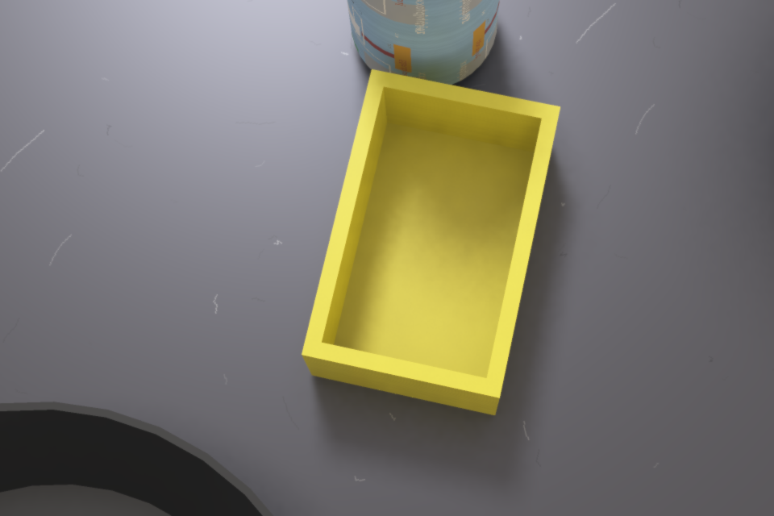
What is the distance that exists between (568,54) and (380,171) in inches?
3.82

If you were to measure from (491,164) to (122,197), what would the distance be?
0.514 ft

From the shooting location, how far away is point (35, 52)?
62.4cm

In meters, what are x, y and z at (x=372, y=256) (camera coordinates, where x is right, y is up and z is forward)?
(-0.006, 0.001, 0.592)

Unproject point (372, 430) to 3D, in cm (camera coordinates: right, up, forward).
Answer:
(-0.6, -7.0, 57.7)

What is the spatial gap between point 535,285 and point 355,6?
13.6 cm

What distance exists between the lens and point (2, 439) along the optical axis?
55.0cm

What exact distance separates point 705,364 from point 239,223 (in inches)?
7.91

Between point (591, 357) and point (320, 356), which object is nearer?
point (320, 356)

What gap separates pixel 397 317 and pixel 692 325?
0.397 feet

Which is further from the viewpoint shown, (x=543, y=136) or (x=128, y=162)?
(x=128, y=162)

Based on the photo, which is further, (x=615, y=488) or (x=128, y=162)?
(x=128, y=162)

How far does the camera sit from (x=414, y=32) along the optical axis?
550 mm

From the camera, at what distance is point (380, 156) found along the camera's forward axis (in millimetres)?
603

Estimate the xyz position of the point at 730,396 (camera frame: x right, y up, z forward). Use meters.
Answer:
(0.138, -0.056, 0.575)

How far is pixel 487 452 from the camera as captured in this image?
1.880 ft

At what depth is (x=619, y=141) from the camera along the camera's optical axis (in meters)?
0.604

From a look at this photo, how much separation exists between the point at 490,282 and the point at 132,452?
16.0 cm

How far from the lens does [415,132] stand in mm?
605

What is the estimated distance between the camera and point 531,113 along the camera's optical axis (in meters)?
0.562

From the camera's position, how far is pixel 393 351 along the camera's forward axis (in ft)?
1.908
